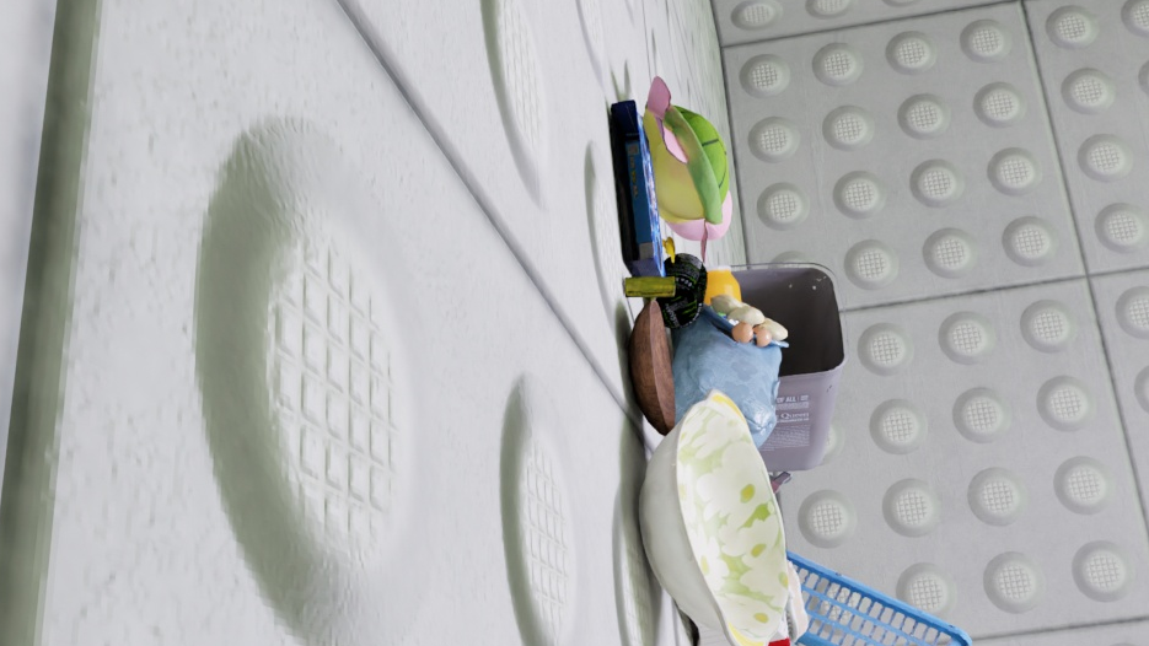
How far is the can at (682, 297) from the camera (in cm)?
110.8
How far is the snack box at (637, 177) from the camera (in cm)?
100.7
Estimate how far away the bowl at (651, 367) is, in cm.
91.5
